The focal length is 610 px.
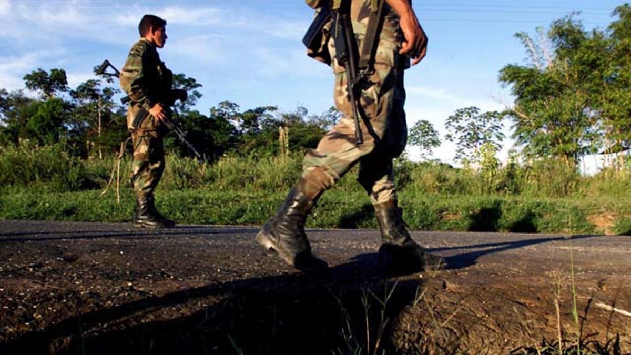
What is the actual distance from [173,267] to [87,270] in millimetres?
418

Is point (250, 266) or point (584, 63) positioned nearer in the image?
point (250, 266)

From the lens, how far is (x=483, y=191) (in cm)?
1317

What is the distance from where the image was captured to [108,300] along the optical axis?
2334mm

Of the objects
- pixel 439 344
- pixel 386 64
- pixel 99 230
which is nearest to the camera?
pixel 439 344

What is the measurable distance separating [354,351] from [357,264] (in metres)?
1.28

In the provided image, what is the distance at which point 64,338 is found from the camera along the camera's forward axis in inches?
77.6

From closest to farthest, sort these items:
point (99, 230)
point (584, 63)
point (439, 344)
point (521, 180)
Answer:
point (439, 344) < point (99, 230) < point (521, 180) < point (584, 63)

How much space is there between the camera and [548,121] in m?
25.7

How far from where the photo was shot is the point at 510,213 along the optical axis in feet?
32.1

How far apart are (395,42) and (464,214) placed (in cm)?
710

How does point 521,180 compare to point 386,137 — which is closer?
point 386,137

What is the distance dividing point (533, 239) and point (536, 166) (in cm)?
837

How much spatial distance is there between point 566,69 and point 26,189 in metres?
25.1

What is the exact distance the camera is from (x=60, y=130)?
4122 cm

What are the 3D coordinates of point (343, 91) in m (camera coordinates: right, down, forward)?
(0.14, -0.43, 3.04)

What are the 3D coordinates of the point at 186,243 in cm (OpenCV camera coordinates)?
(-92, 47, 436)

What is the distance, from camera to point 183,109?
36750 mm

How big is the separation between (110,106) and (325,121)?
47.7ft

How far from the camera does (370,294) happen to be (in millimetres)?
2631

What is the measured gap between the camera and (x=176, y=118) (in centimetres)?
676

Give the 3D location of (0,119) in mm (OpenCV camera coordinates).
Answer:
(-24701, -4532, 47688)
